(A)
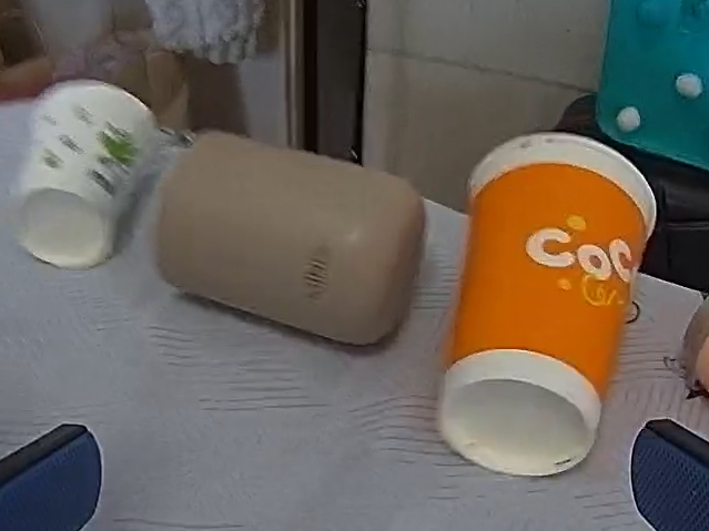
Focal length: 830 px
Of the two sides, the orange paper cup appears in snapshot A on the right.
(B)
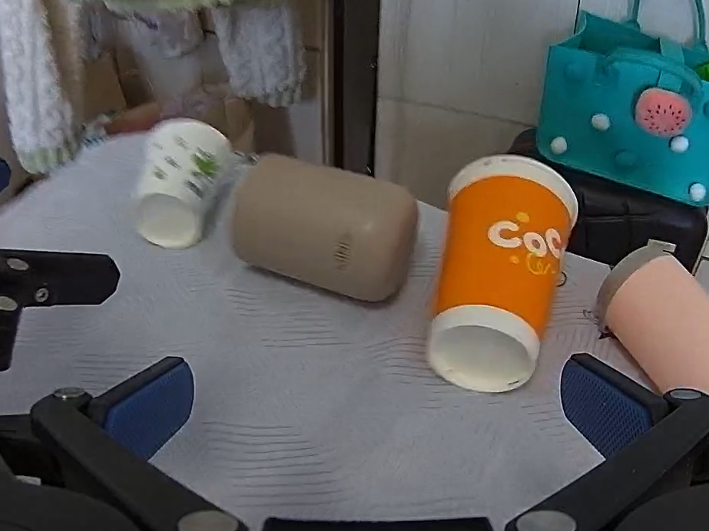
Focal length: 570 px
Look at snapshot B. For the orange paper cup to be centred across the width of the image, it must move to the left.
